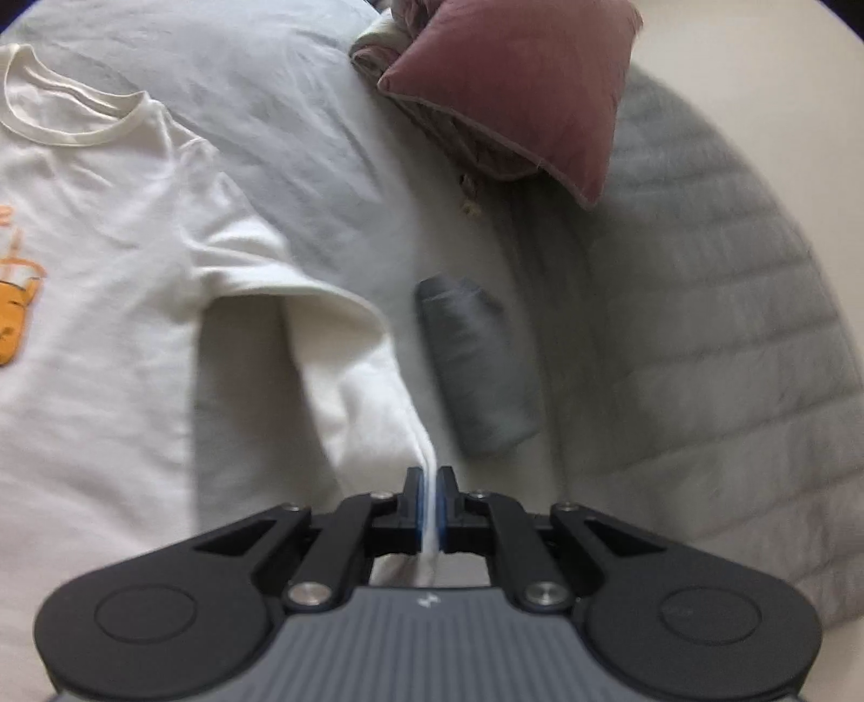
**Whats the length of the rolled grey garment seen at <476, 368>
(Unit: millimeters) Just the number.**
188

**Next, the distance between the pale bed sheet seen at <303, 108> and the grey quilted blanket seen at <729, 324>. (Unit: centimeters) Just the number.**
71.7

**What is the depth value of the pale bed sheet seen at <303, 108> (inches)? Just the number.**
15.0

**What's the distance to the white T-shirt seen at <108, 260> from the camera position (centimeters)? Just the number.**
17.4

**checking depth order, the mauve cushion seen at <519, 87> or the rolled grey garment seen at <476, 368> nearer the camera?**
rolled grey garment

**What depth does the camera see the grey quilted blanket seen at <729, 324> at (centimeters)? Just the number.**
54.2

